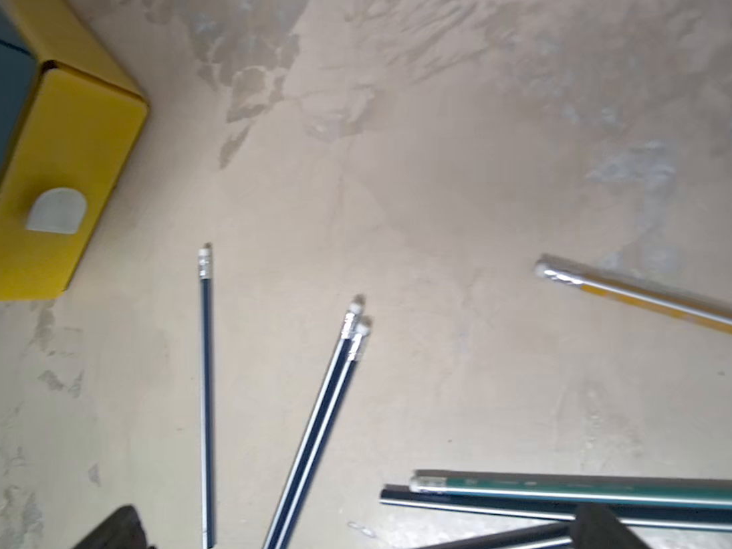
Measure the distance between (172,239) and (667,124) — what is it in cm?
30.2

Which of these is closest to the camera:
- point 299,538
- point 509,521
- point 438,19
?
point 509,521

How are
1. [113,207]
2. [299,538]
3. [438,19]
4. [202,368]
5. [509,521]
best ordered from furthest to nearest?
[113,207]
[202,368]
[299,538]
[438,19]
[509,521]

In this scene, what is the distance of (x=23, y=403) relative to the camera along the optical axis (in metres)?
0.427

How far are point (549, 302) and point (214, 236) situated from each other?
0.707ft

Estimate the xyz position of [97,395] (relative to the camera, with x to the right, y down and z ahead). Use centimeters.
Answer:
(-22.4, 9.4, 36.9)

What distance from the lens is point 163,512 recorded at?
32.8 centimetres

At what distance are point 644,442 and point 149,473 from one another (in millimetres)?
325

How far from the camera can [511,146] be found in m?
0.216

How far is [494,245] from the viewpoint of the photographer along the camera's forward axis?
0.719 ft

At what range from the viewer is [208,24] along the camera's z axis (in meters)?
0.313

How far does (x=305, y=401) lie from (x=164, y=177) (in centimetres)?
19.0

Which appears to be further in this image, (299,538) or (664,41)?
(299,538)

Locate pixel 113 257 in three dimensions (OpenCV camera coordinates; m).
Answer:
(-0.204, -0.013, 0.361)

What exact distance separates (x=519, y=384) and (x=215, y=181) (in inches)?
8.93

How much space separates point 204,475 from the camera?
30.5cm

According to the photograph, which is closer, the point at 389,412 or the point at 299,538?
the point at 389,412

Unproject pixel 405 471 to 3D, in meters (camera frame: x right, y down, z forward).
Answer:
(0.021, 0.097, 0.239)

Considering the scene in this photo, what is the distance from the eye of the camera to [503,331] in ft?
0.710

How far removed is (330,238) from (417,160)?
65mm

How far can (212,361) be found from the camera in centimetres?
30.6

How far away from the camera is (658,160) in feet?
0.618

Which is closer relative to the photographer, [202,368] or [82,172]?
[202,368]
